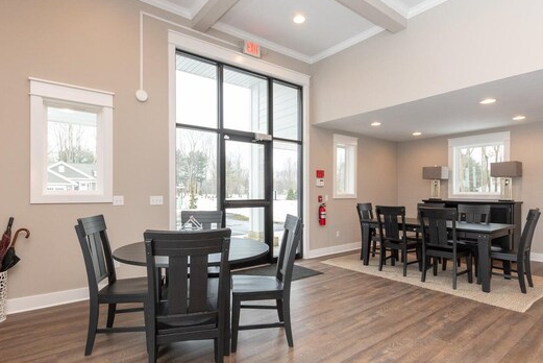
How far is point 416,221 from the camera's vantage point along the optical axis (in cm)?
481

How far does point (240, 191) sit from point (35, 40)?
2961 millimetres

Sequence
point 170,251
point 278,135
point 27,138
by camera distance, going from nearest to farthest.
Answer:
point 170,251, point 27,138, point 278,135

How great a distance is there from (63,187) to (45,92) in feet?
3.29

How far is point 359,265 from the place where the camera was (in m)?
5.09

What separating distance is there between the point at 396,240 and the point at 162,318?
12.6 ft

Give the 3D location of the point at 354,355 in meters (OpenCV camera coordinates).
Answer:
(0.62, 1.29, 2.28)

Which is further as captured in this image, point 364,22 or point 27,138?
point 364,22

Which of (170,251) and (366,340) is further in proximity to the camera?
(366,340)

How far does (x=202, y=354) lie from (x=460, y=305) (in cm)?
268

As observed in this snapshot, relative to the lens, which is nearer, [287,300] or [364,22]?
[287,300]

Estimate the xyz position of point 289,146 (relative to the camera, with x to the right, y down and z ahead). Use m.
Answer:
(0.32, -0.61, 5.67)

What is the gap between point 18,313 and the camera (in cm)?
319

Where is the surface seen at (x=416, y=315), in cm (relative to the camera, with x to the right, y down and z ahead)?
(142, 131, 301)

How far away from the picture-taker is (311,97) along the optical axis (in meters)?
5.92

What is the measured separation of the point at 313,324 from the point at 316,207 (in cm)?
327

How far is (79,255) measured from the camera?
357cm

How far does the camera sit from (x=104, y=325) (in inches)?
114

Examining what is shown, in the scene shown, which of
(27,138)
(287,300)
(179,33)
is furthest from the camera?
(179,33)

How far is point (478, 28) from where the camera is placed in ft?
12.1

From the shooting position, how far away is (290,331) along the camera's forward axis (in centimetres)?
241

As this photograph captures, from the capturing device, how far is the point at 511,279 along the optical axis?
160 inches

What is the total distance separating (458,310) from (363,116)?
319 centimetres
